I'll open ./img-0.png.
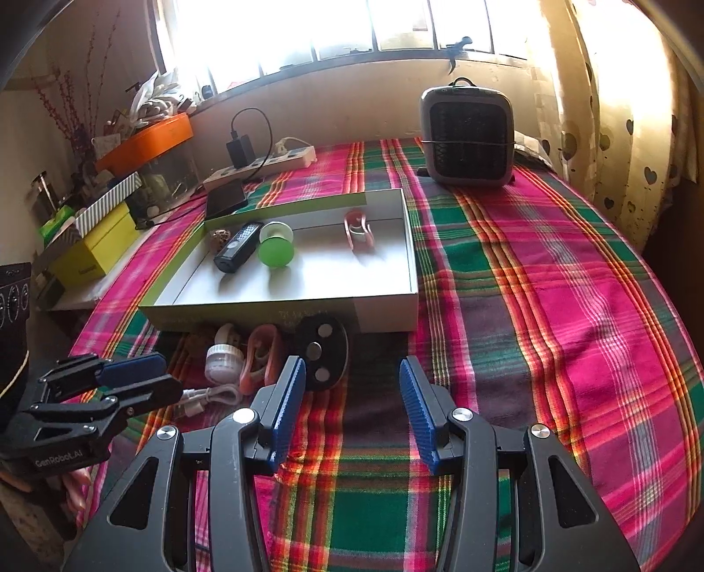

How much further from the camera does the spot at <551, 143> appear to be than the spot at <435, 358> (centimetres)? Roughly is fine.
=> 20
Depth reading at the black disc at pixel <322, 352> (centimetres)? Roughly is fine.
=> 15
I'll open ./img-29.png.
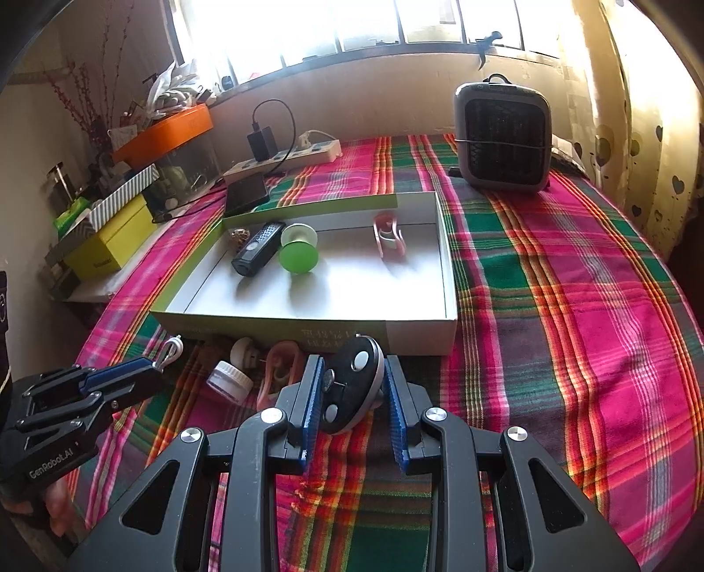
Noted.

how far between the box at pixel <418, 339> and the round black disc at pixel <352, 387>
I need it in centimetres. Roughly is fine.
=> 6
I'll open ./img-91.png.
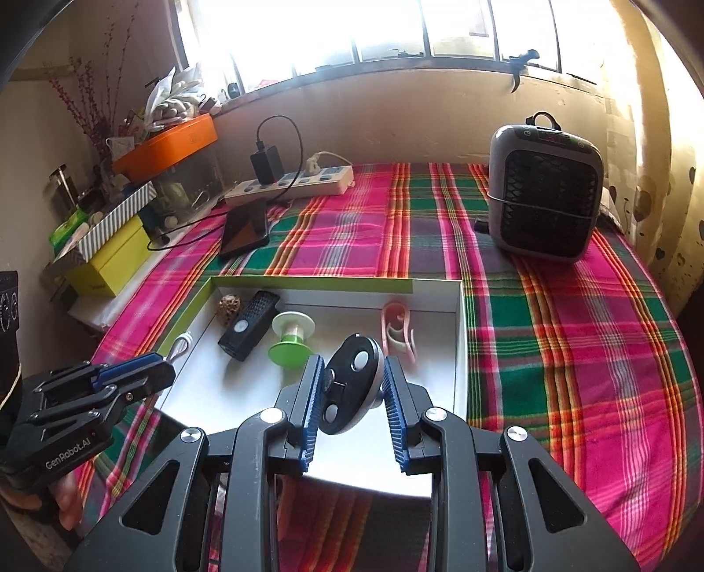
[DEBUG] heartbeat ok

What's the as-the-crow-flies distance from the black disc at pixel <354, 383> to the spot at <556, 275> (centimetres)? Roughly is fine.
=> 24
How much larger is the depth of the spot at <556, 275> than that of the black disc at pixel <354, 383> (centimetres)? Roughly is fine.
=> 11
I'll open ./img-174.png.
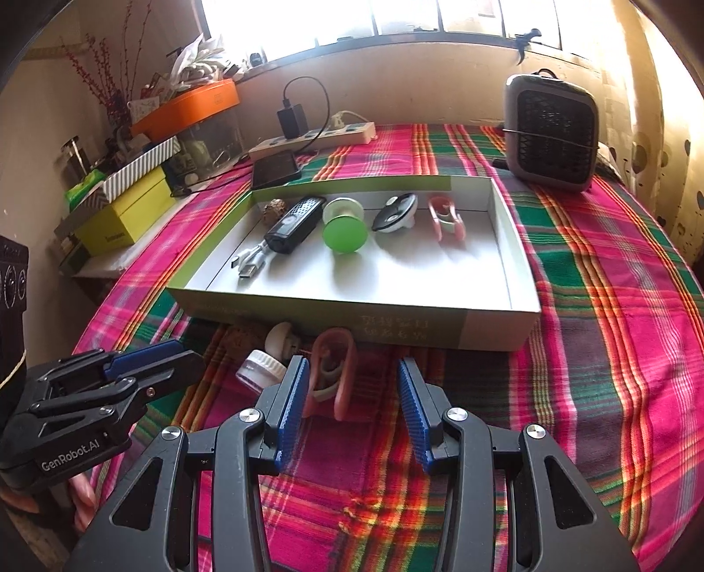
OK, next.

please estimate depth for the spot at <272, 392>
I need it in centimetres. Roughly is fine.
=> 9
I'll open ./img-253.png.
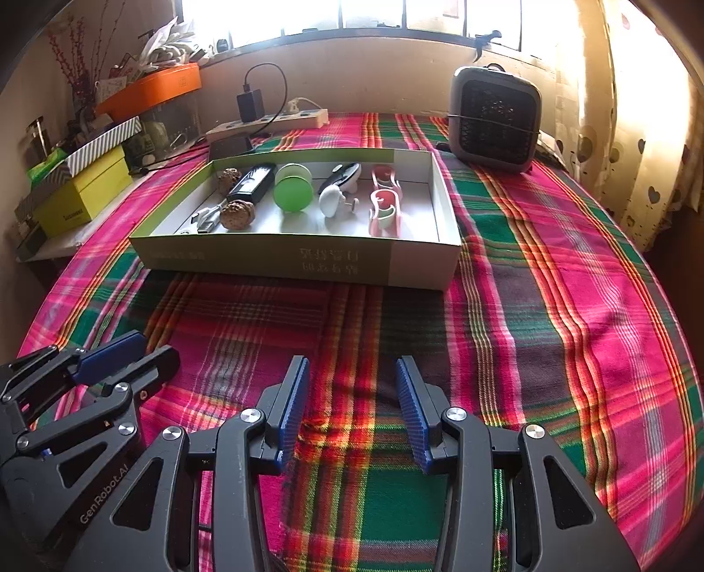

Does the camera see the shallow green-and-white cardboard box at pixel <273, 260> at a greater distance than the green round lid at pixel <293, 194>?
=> No.
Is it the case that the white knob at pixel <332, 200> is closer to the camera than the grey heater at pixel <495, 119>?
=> Yes.
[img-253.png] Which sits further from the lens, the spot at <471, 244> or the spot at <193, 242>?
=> spot at <471, 244>
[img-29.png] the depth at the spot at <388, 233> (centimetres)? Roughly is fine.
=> 23
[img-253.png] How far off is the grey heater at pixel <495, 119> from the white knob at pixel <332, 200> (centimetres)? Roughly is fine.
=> 23
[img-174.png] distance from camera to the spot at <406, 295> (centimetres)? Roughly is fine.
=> 17
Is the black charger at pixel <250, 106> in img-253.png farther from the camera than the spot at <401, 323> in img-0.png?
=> Yes.
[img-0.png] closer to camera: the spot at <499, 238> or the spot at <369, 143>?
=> spot at <499, 238>
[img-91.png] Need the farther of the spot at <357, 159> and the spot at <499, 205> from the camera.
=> spot at <357, 159>
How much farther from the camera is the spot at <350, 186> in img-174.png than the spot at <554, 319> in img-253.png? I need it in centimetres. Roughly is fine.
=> 10
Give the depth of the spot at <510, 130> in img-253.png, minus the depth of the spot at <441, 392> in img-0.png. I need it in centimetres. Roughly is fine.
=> 15
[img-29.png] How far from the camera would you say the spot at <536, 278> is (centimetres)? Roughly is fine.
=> 18
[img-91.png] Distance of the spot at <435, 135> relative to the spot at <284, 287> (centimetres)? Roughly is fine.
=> 44
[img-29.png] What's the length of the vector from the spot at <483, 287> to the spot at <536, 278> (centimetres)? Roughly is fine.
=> 5
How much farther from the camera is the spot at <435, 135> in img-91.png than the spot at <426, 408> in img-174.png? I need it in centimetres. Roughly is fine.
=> 37
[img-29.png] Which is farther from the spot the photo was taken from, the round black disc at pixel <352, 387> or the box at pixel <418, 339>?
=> box
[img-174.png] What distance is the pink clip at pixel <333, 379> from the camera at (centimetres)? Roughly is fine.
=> 13
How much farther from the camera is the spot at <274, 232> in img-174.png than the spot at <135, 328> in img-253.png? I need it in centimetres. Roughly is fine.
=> 6
